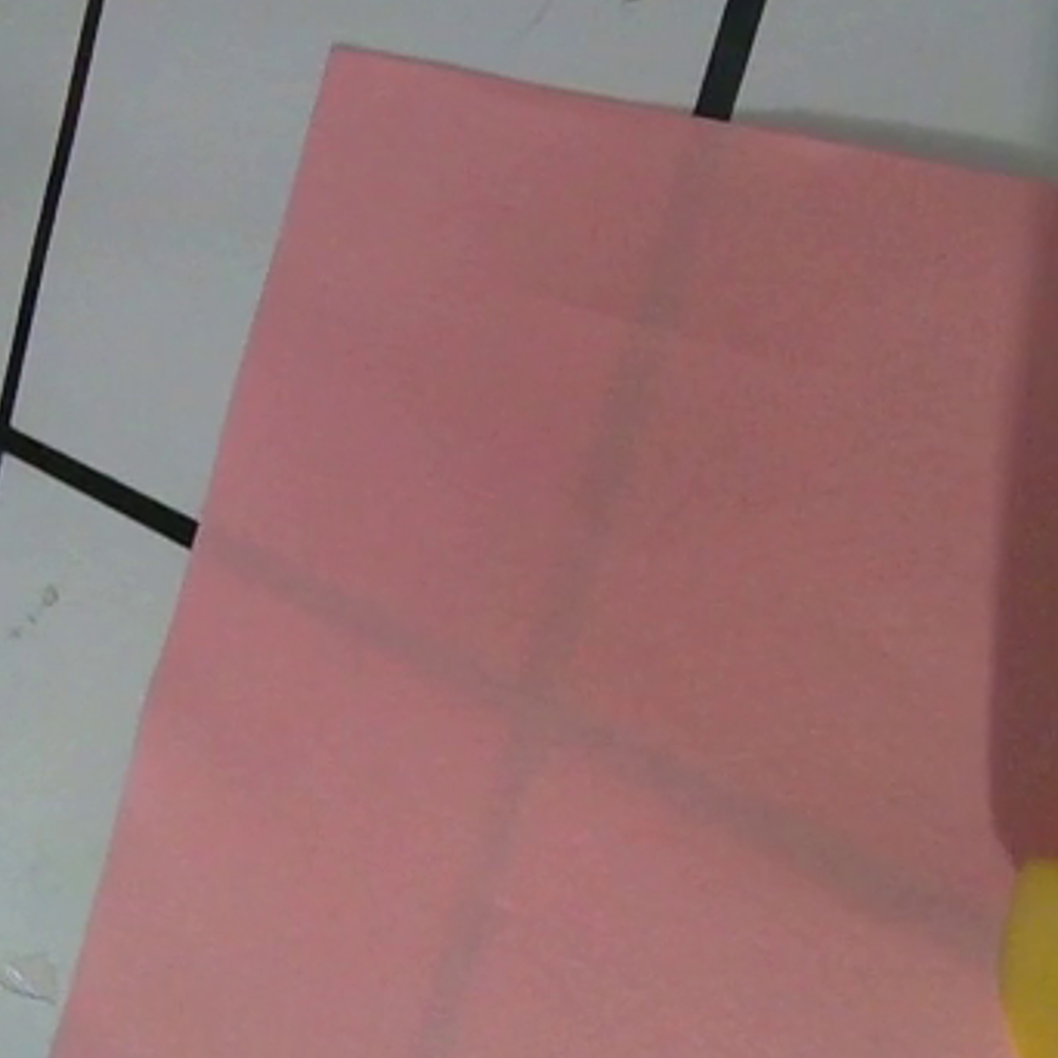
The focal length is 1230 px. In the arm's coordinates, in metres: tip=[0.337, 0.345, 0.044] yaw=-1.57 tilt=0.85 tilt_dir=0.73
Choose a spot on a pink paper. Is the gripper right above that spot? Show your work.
Pink paper: at (747, 536)
Going straight down, the gripper lands at: (632, 874)
Error right in the image ≈ 0.014 m
Error up in the image ≈ 0.031 m
Image right, in the arm's axes = (cos(yaw), sin(yaw)) = (cos(-1.57), sin(-1.57)) = (0.001, -1.000)
Image up, in the arm's axes = (-sin(yaw), cos(yaw)) = (1.000, 0.001)
Move = error right * image right + error up * image up = 0.014 * (0.001, -1.000) + 0.031 * (1.000, 0.001) = (0.031, -0.014) m
New position = tip + move = (0.337, 0.345) + (0.031, -0.014) = (0.368, 0.331) m
Distance to move = sqrt(0.031^2 + (-0.014)^2) = 0.034 m
Lined up (within 0.02 m)? 0.034 >= 0.02, so no
